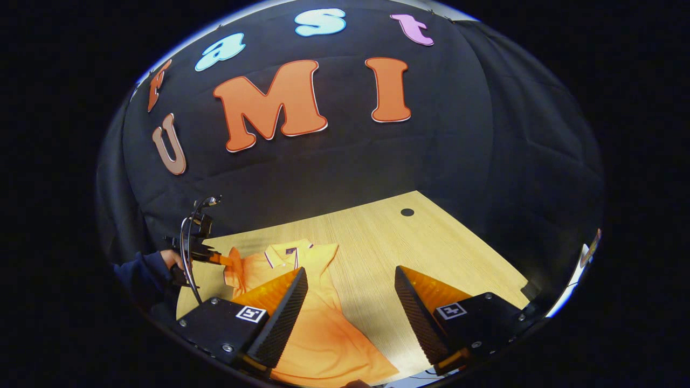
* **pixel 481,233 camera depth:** 78 cm
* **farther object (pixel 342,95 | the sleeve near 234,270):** pixel 342,95
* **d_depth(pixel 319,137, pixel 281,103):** 10 cm
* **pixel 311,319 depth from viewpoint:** 29 cm
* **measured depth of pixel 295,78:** 37 cm
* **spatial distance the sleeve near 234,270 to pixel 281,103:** 56 cm
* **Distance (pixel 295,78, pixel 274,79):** 7 cm
